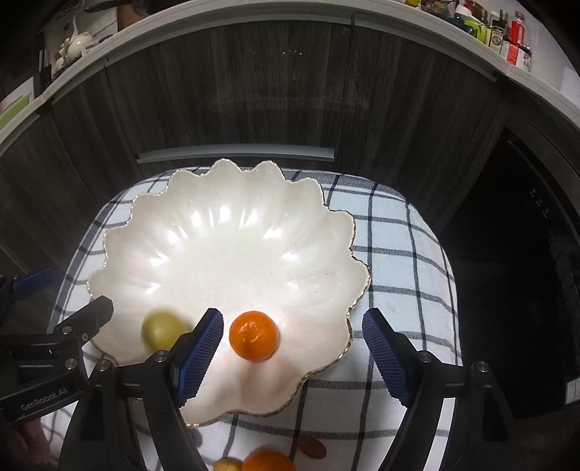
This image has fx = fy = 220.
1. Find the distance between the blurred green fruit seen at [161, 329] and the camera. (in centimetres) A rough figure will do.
About 16 centimetres
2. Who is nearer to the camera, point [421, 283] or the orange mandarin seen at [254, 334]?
The orange mandarin seen at [254, 334]
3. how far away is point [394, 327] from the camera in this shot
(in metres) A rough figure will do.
About 0.21 metres
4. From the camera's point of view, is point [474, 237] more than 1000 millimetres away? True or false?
False
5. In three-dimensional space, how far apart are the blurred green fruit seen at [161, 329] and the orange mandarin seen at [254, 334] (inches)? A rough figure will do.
About 3 inches
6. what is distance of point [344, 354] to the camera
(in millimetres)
About 138 millimetres
